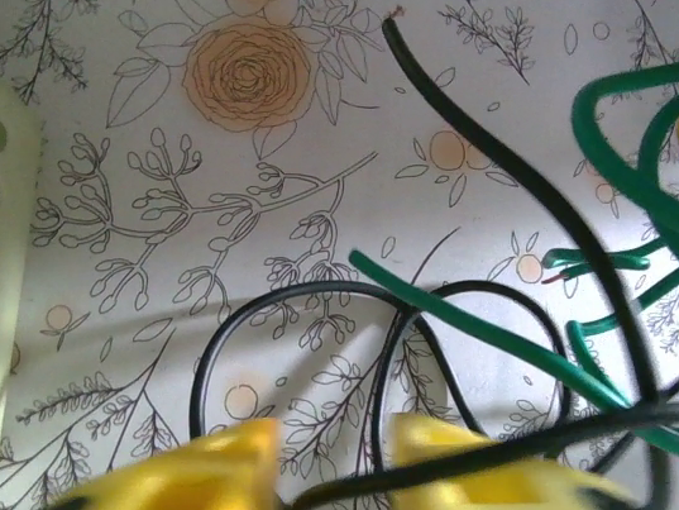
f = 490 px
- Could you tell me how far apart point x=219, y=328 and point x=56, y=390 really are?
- I'd say 4.6 cm.
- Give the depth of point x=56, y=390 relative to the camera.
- That's 12.7 cm.
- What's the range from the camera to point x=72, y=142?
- 14.2 cm from the camera.
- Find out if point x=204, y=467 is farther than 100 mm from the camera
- nope
